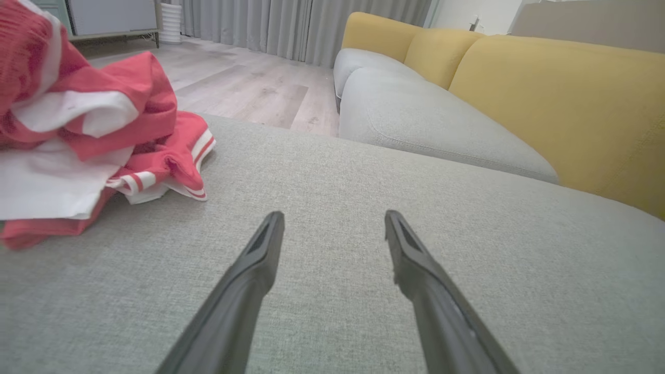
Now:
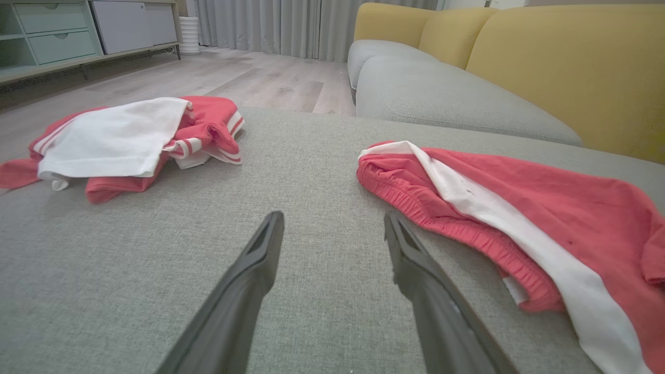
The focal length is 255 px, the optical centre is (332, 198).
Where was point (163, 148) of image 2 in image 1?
[106, 184]
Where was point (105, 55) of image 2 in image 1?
[74, 36]
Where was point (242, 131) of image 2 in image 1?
[212, 153]
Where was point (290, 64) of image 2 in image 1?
[275, 64]
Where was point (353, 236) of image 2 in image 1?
[333, 309]
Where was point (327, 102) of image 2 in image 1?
[310, 108]
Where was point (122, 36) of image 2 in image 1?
[97, 18]
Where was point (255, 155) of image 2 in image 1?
[224, 188]
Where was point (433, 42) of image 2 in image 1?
[419, 58]
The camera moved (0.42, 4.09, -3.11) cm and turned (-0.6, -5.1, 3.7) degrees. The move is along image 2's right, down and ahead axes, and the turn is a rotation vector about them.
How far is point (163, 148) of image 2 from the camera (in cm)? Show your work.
Match in image 1: (106, 184)
Lens distortion: too large to triangulate
Estimated depth ≈ 21.6 cm
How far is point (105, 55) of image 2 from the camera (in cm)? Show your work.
Match in image 1: (74, 36)
Lens distortion: too large to triangulate
Estimated depth ≈ 164.8 cm
